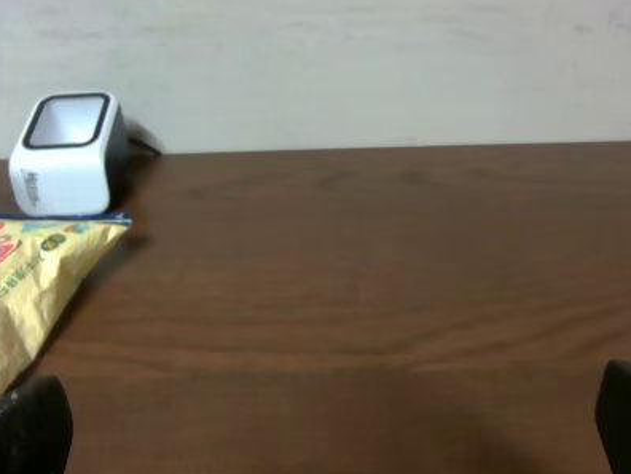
**Which is nearer to the camera, would you say: the point at x=386, y=96 or the point at x=185, y=466?**
point at x=185, y=466

**Which is nearer to the camera, would you say: the point at x=411, y=56 or the point at x=485, y=423?**
point at x=485, y=423

**Which is nearer to the camera, would you say: the point at x=324, y=224 or the point at x=536, y=163?**
point at x=324, y=224

**The point at x=579, y=221 is how far from the camera? Measure in mm. Roughly is fine. Digits only.**
455

